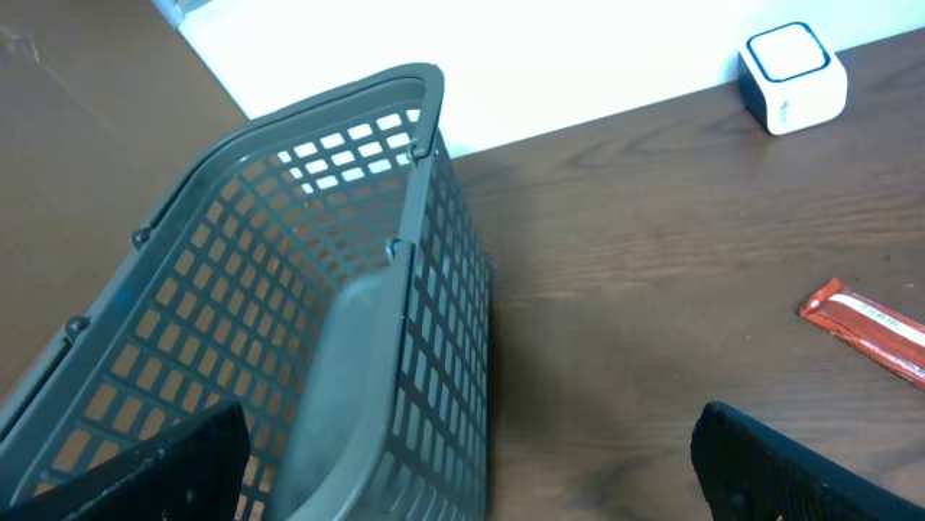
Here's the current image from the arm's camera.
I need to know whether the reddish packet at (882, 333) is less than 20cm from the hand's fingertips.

no

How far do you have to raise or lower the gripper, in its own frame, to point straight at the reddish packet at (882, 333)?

down: 15.0cm

